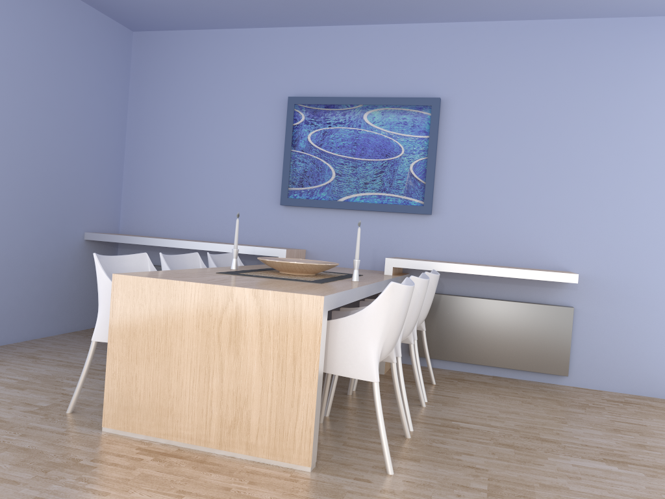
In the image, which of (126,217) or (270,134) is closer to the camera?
(270,134)

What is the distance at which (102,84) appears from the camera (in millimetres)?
4944

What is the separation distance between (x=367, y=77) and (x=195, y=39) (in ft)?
5.36

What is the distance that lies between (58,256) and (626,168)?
14.4 feet

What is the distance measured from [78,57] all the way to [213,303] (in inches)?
126

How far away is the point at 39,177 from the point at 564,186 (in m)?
3.93

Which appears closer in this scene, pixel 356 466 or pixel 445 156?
pixel 356 466

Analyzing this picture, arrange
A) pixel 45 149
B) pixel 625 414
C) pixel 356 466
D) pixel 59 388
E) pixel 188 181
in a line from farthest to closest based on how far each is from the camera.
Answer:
pixel 188 181, pixel 45 149, pixel 625 414, pixel 59 388, pixel 356 466

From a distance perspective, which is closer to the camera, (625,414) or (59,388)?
(59,388)

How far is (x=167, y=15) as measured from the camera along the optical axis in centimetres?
481

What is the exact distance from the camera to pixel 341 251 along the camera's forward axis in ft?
15.5

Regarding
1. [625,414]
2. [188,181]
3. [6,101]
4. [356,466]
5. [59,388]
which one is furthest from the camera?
[188,181]

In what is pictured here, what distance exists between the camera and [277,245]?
4.88m

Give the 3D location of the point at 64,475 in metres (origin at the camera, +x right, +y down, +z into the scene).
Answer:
(-0.99, 0.84, 2.13)

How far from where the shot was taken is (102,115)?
16.3 ft

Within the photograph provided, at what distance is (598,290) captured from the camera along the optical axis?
419cm

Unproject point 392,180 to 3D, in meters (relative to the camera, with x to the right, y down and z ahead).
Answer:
(0.47, -0.54, 4.54)

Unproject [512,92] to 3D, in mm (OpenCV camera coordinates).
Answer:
(1363, -1186, 4355)

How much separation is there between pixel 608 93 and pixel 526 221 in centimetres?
108

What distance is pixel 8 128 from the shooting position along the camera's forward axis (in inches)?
159

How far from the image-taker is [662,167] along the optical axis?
160 inches

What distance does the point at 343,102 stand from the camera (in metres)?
4.65

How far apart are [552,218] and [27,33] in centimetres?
405
